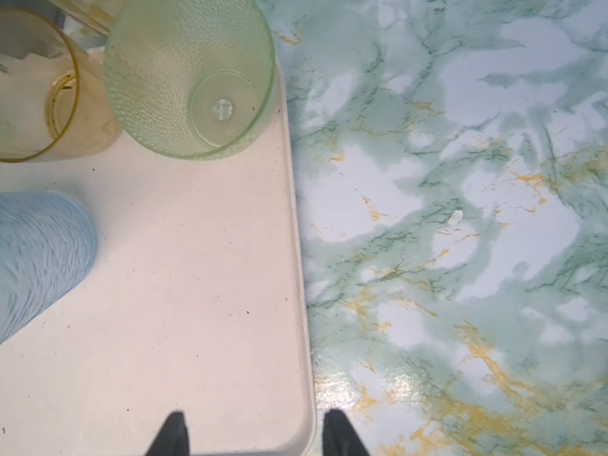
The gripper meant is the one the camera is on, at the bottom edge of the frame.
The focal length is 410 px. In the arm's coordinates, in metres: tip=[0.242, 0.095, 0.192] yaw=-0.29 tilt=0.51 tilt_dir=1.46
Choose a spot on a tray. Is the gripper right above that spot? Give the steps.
Tray: at (181, 326)
Spot straight below the gripper: (276, 287)
Offset right in the image ~ -0.064 m
Offset up in the image ~ -0.025 m
Image right, in the arm's axes = (cos(yaw), sin(yaw)) = (cos(-0.29), sin(-0.29)) = (0.958, -0.286)
Image up, in the arm's axes = (-sin(yaw), cos(yaw)) = (0.286, 0.958)
Move = offset right * image right + offset up * image up = -0.064 * (0.958, -0.286) + (-0.025) * (0.286, 0.958) = (-0.068, -0.006) m
Goal = tip + move = (0.242, 0.095) + (-0.068, -0.006) = (0.174, 0.089) m
Length of the move = sqrt((-0.068)**2 + (-0.006)**2) = 0.068 m
Lined up (within 0.02 m)? 0.068 >= 0.02, so no
